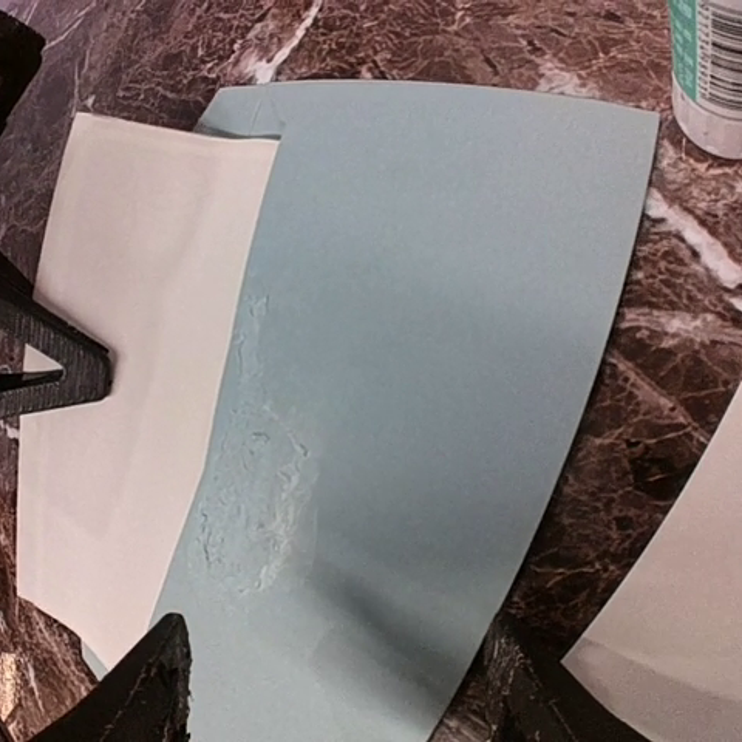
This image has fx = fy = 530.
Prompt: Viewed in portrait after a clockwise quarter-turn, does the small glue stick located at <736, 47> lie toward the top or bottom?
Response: Bottom.

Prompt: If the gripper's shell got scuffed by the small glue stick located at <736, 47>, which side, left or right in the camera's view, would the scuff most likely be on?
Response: Right.

